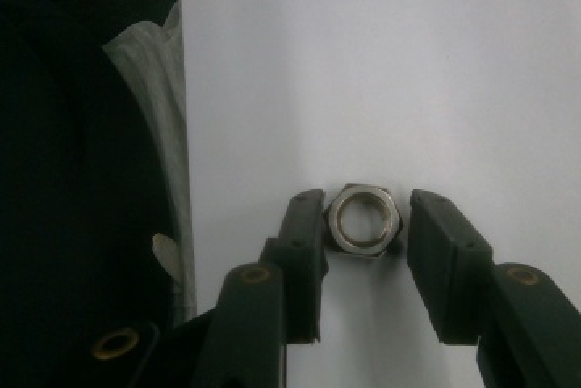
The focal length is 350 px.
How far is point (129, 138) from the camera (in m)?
0.17
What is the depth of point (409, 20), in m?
0.12
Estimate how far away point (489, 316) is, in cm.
6.7
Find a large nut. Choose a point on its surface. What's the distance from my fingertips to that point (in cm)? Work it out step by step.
Where the fingertips would meet: pixel (362, 214), depth ≈ 11.2 cm
Large nut: pixel (357, 193), depth ≈ 9.0 cm
Forward = object depth - fingertip depth = 9.0 - 11.2 = -2.2 cm
Right of the fingertips ≈ -0.3 cm
Down from the fingertips ≈ -0.7 cm
Total distance = sqrt(forward^2 + right^2 + down^2) = sqrt((-2.2)^2 + (-0.3)^2 + (-0.7)^2) = 2.3 cm
